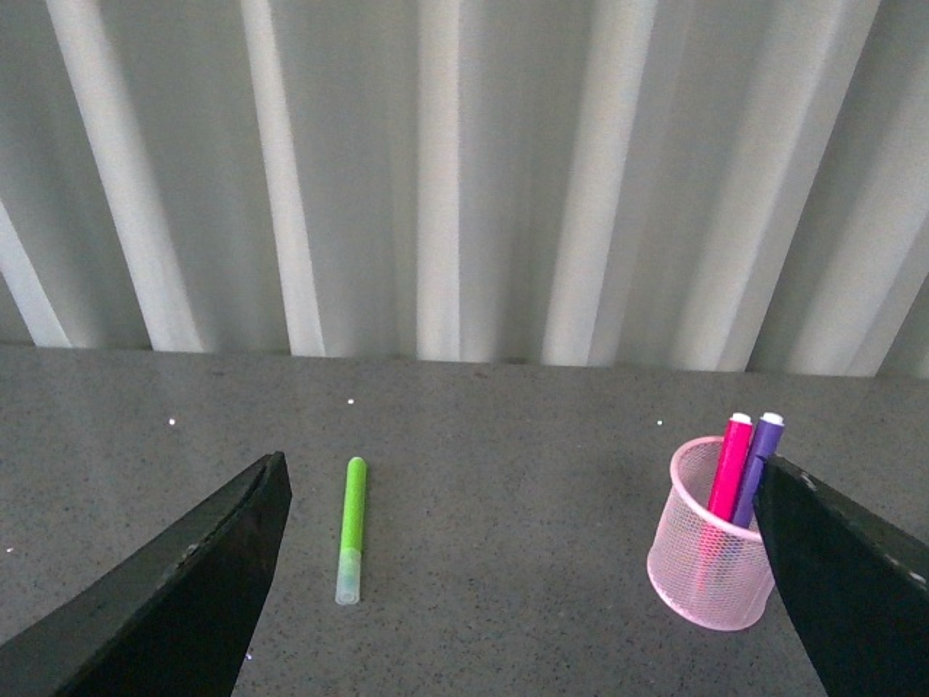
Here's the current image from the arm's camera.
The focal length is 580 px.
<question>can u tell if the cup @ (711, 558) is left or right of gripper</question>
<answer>right</answer>
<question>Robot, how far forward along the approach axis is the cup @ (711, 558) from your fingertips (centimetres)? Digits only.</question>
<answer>16.9</answer>
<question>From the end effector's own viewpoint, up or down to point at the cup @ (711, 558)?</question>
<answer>down</answer>
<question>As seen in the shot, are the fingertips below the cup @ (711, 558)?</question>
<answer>no</answer>
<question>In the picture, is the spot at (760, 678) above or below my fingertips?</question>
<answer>below</answer>
